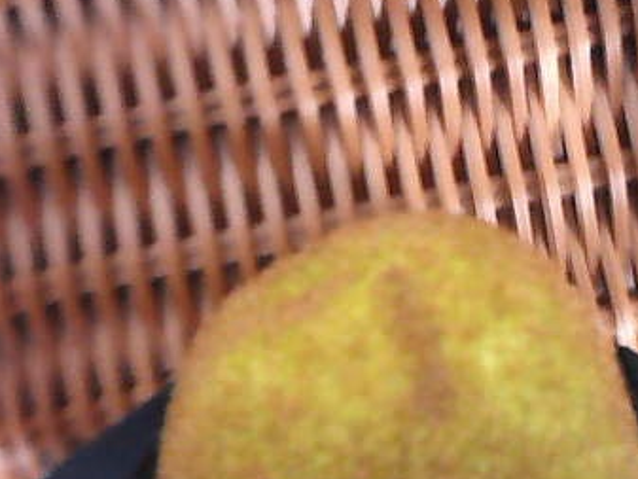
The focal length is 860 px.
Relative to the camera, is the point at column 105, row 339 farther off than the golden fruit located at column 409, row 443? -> Yep.
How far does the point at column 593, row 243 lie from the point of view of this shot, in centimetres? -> 13.2
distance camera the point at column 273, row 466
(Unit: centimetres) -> 8.4
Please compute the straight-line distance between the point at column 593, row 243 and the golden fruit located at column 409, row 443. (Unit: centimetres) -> 6.3
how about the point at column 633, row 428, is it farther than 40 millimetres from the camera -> Yep.
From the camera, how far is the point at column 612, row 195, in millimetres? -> 129
